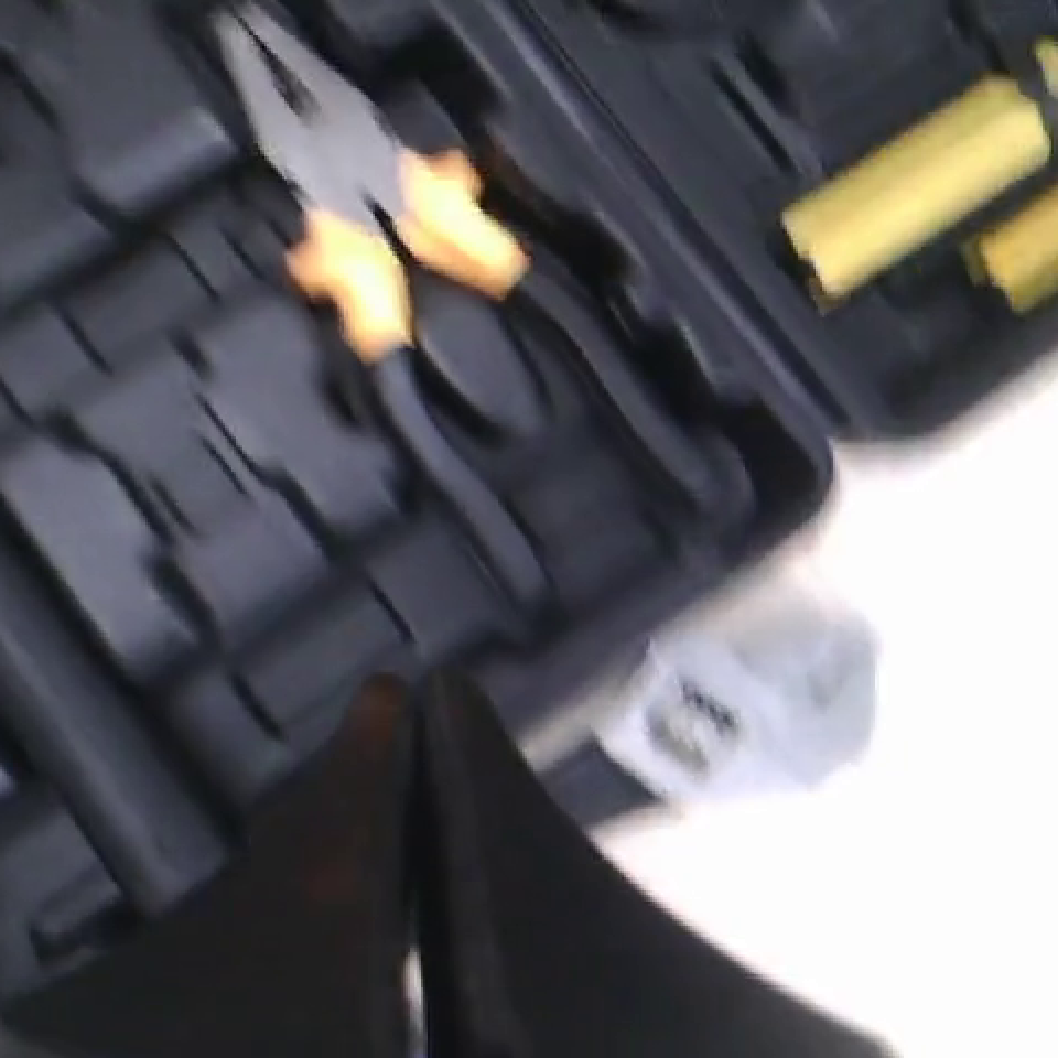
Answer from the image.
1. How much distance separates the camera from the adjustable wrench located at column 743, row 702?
23.1cm
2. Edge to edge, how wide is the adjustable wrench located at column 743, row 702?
3.7cm
